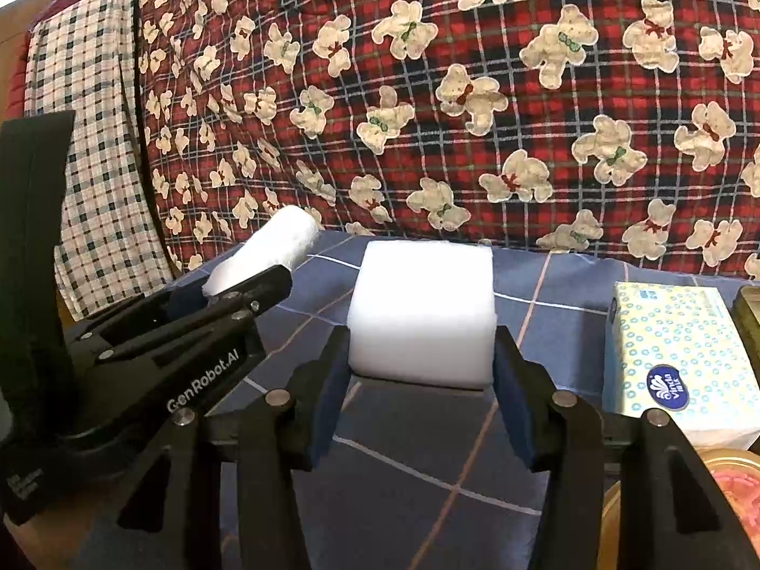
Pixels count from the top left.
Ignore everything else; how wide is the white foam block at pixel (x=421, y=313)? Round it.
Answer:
It measures about 5 centimetres.
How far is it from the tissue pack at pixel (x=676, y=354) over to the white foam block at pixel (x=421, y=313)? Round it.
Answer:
I'd say 14 centimetres.
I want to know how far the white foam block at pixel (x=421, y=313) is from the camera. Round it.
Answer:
About 12 centimetres from the camera.
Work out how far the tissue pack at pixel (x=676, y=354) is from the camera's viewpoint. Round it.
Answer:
13 centimetres or so.
